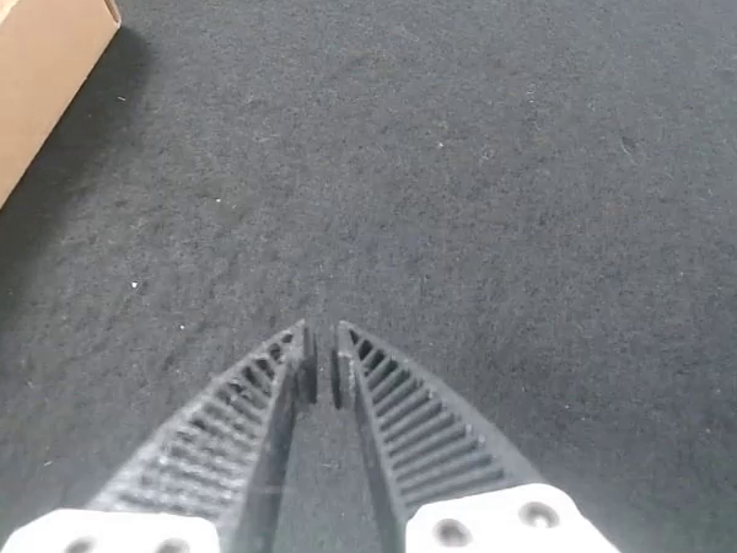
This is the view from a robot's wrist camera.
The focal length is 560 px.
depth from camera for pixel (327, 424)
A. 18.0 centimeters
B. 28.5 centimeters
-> A. 18.0 centimeters
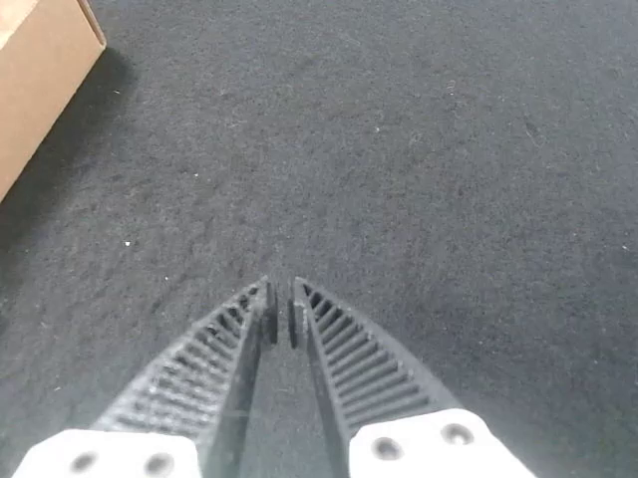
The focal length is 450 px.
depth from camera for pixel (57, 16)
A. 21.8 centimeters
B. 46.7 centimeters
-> A. 21.8 centimeters
